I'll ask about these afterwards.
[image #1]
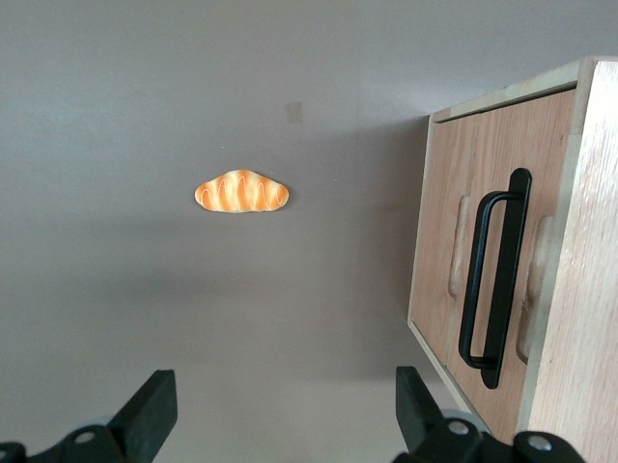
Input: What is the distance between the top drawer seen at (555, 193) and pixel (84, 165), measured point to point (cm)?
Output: 60.4 cm
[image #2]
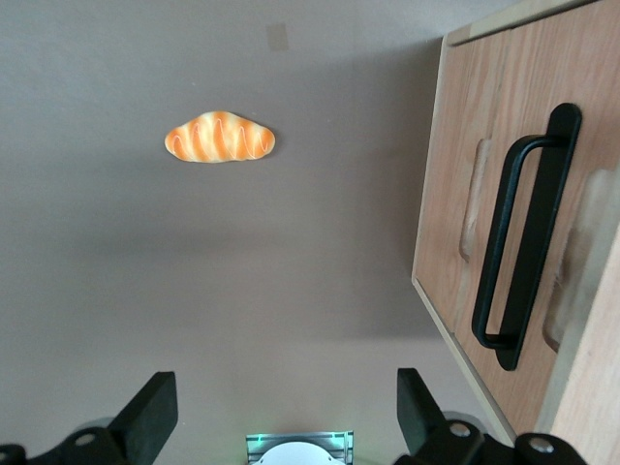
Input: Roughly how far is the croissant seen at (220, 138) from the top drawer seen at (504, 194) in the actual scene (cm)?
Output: 33.1 cm
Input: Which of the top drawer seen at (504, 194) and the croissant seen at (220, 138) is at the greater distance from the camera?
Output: the croissant
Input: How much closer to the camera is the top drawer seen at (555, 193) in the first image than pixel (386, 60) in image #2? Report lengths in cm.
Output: 18.9 cm
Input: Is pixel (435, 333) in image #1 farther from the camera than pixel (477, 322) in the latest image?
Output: yes
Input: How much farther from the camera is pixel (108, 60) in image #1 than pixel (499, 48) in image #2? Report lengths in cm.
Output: 20.6 cm
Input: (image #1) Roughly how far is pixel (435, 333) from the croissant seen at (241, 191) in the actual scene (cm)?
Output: 33.1 cm
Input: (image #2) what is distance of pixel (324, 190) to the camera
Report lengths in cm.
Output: 52.2 cm
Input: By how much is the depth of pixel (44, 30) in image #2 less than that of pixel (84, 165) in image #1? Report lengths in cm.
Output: 11.5 cm
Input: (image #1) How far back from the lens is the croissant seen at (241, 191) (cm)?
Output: 54.0 cm
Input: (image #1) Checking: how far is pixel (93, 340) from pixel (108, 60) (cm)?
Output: 43.9 cm
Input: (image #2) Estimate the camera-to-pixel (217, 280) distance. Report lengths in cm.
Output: 56.6 cm
